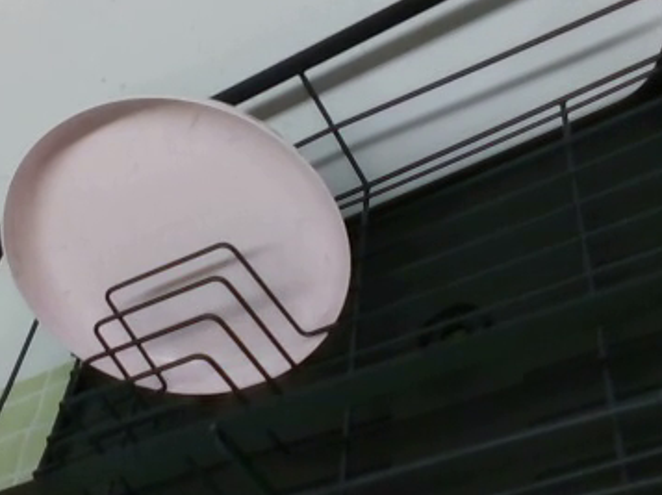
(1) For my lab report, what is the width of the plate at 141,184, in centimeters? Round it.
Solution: 19 cm.
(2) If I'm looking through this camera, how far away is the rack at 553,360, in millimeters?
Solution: 531 mm.
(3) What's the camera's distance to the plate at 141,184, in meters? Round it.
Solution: 0.59 m.
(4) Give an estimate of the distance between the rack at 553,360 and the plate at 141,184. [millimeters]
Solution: 225 mm.
